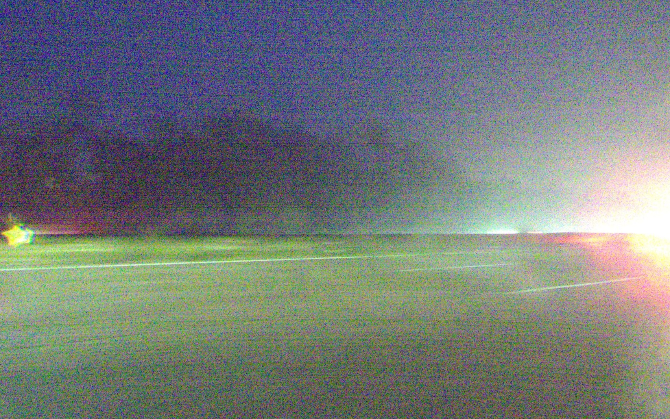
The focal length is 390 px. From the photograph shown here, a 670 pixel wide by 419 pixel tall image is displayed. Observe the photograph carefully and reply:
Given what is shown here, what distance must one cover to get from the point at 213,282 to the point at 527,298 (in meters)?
6.51

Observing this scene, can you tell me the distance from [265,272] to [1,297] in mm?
5263

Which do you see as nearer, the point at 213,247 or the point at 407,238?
the point at 213,247

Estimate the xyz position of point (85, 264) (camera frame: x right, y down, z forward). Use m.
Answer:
(-7.09, 1.50, 10.88)

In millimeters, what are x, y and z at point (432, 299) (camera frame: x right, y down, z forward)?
(1822, 1627, 7266)

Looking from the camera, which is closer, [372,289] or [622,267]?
[372,289]

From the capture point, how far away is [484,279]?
978 cm

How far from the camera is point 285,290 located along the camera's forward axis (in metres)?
7.85

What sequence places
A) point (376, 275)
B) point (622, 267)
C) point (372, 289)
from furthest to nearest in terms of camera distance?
point (622, 267)
point (376, 275)
point (372, 289)

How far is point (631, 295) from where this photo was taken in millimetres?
8263

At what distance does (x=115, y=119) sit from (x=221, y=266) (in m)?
9.76

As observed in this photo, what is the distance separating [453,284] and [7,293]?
9020 millimetres

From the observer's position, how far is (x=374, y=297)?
7.38m

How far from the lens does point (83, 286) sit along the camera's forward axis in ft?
25.8

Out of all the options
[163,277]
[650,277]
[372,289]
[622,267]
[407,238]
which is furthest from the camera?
[407,238]

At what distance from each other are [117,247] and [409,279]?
9067 millimetres

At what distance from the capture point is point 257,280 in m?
8.84

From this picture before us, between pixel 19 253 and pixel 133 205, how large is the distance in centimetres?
3038

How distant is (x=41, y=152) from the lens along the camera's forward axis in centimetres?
166

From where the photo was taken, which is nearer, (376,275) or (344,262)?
(376,275)

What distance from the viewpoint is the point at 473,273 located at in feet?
35.3

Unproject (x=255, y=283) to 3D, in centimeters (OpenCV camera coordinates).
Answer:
(-179, 158, 857)

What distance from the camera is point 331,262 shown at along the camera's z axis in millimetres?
12763
